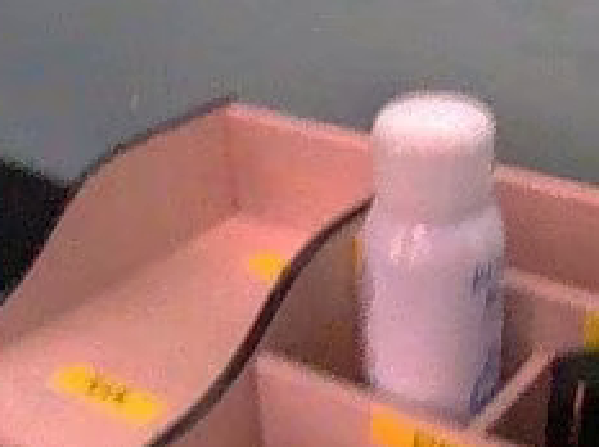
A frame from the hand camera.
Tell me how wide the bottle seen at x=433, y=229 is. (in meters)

0.042

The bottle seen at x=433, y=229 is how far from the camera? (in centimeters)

29.4

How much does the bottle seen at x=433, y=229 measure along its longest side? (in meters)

0.099

